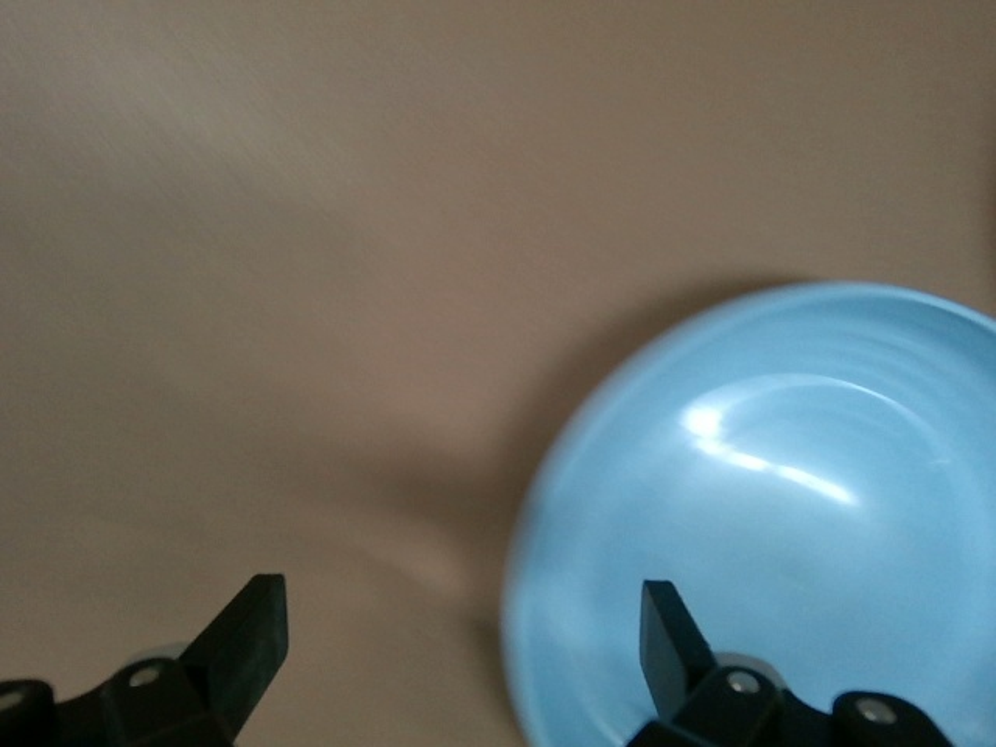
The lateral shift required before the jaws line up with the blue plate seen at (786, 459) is 4.1 inches right.
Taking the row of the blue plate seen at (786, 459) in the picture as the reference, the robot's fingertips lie below it.
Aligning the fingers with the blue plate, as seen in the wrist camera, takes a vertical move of 1.3 inches up.
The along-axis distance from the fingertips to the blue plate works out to 1.5 inches.
